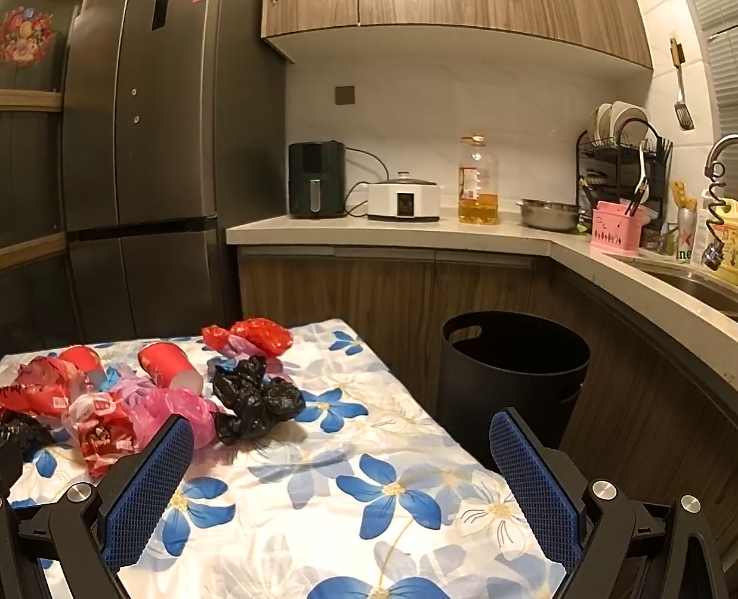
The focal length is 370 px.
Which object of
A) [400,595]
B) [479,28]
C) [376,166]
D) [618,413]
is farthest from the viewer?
[376,166]

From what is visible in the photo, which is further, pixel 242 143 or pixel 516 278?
pixel 242 143

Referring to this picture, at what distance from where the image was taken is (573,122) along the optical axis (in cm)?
130.5

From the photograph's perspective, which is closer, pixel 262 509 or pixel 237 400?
pixel 262 509

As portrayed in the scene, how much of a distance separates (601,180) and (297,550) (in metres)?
1.594

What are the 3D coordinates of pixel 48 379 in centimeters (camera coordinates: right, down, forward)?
(-37.1, 8.9, 29.1)

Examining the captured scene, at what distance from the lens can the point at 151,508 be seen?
0.240 feet

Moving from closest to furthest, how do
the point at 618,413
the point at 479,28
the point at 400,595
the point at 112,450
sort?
the point at 400,595
the point at 112,450
the point at 618,413
the point at 479,28

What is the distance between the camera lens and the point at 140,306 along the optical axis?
1057 millimetres

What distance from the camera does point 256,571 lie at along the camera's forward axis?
0.215 meters

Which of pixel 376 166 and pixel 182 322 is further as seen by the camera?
pixel 376 166

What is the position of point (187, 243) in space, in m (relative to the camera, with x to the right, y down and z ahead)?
(-0.533, -0.171, 0.968)

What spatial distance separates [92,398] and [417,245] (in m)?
0.880

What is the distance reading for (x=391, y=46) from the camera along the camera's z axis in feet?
3.987

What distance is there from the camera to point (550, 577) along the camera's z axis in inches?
8.00

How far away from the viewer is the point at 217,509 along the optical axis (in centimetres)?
26.7

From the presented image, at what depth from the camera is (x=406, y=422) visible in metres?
0.428

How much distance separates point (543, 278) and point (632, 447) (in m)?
0.621

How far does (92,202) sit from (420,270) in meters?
1.143

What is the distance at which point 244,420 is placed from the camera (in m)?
0.341

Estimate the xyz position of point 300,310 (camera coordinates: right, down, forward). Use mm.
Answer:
(-213, 33, 1127)

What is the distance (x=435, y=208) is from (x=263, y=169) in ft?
2.190

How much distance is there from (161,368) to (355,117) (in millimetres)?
1382
